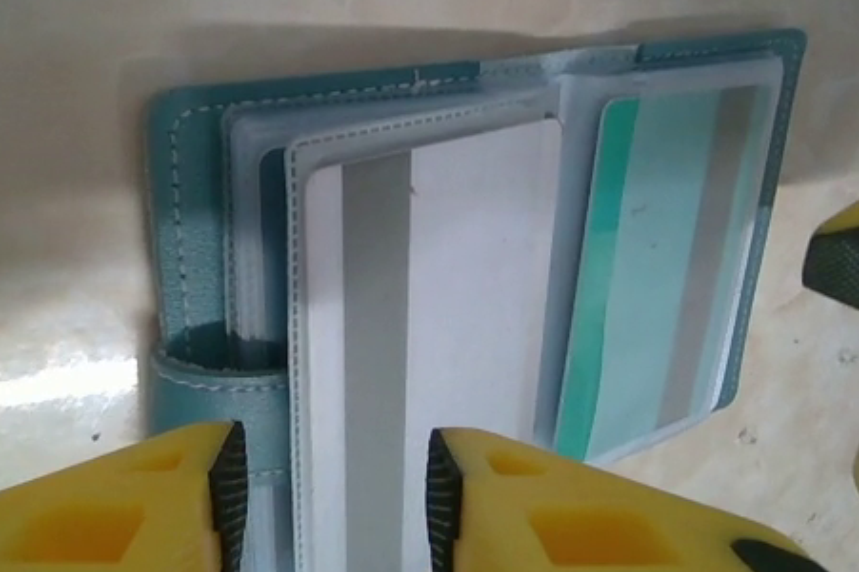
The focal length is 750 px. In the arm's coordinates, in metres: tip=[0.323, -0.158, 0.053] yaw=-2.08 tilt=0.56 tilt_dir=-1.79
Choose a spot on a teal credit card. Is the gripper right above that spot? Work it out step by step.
Teal credit card: pixel (680, 157)
Going straight down, the gripper lands at: (241, 357)
Error right in the image: about 0.099 m
Error up in the image: about 0.020 m
Image right, in the arm's axes = (cos(yaw), sin(yaw)) = (cos(-2.08), sin(-2.08)) = (-0.487, -0.873)
Image up, in the arm's axes = (-sin(yaw), cos(yaw)) = (0.873, -0.487)
Move = error right * image right + error up * image up = 0.099 * (-0.487, -0.873) + 0.020 * (0.873, -0.487) = (-0.031, -0.096) m
New position = tip + move = (0.323, -0.158) + (-0.031, -0.096) = (0.292, -0.254) m
Distance to move = sqrt((-0.031)^2 + (-0.096)^2) = 0.101 m
Lined up (within 0.02 m)? 0.101 >= 0.02, so no
